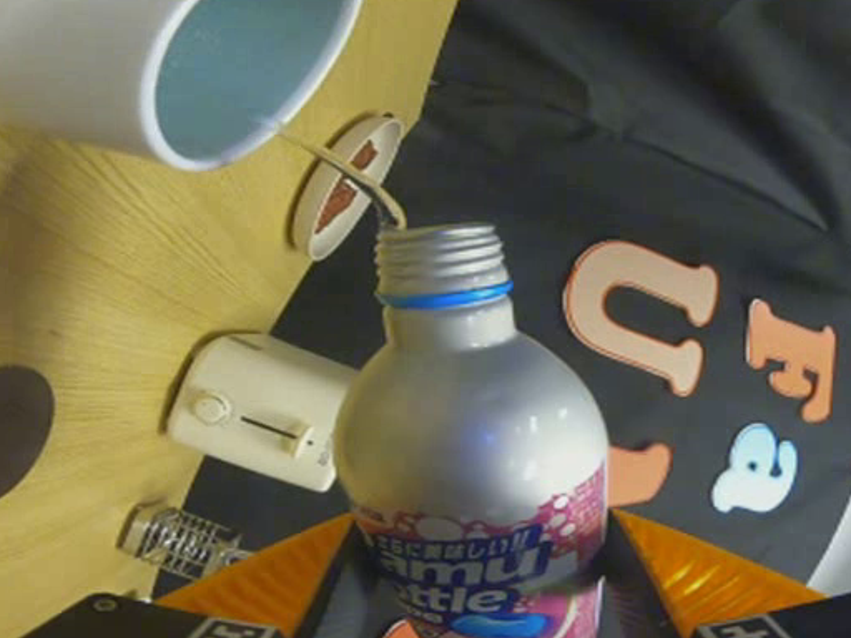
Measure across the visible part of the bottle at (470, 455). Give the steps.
True size ≈ 6.0 cm
Edges: (336, 455), (605, 455)
Size in pixels = 605 - 336 = 269 px
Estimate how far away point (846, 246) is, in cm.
102.9
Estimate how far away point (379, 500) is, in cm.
11.1
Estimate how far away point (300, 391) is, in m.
0.496
